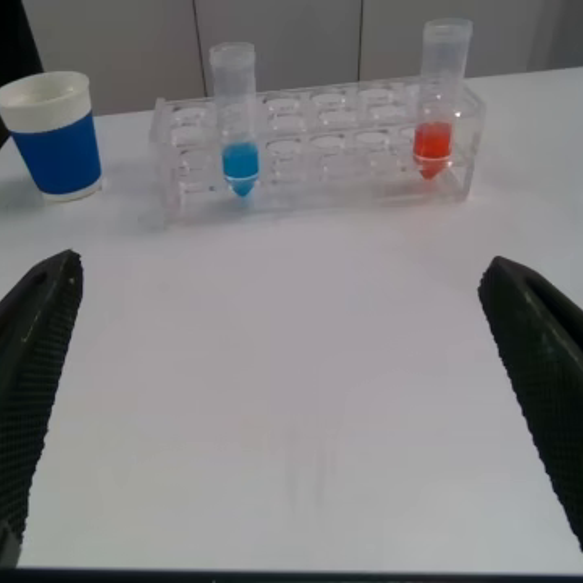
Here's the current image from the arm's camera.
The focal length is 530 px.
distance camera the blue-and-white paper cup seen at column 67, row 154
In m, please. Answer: 0.433 m
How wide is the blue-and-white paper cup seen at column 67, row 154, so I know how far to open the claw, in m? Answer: 0.064 m
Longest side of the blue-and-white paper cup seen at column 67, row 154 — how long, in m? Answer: 0.107 m
